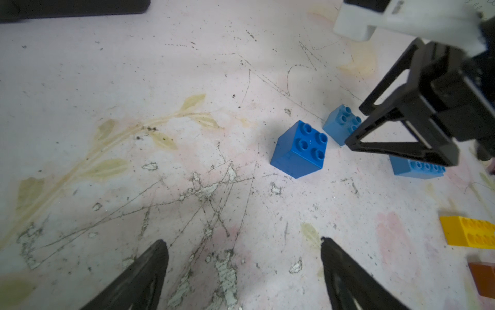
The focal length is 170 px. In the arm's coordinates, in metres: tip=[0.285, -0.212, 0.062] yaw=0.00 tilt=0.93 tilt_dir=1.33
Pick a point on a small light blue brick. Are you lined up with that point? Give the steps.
Small light blue brick: at (410, 168)
Where the gripper would land if lowered vertically: (225, 244)
Gap right in the image ≈ 0.222 m
Gap up in the image ≈ 0.074 m
Image right, in the arm's axes = (cos(yaw), sin(yaw)) = (cos(0.00), sin(0.00)) = (1.000, 0.000)
Image up, in the arm's axes = (-sin(yaw), cos(yaw)) = (0.000, 1.000)
Move = gap right · image right + gap up · image up = 0.222 · (1.000, 0.000) + 0.074 · (0.000, 1.000) = (0.222, 0.074) m
Goal = tip + move = (0.285, -0.212) + (0.222, 0.074) = (0.507, -0.138) m
Length of the move = √(0.222² + 0.074²) = 0.234 m
Lined up (within 0.02 m)? 0.234 ≥ 0.02, so no
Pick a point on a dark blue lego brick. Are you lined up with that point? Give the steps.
Dark blue lego brick: at (298, 157)
Where the gripper would land if lowered vertically: (225, 244)
Gap right in the image ≈ 0.051 m
Gap up in the image ≈ 0.061 m
Image right, in the arm's axes = (cos(yaw), sin(yaw)) = (cos(0.00), sin(0.00)) = (1.000, 0.000)
Image up, in the arm's axes = (-sin(yaw), cos(yaw)) = (0.000, 1.000)
Move = gap right · image right + gap up · image up = 0.051 · (1.000, 0.000) + 0.061 · (0.000, 1.000) = (0.051, 0.061) m
Goal = tip + move = (0.285, -0.212) + (0.051, 0.061) = (0.336, -0.151) m
Length of the move = √(0.051² + 0.061²) = 0.080 m
Lined up (within 0.02 m)? 0.080 ≥ 0.02, so no
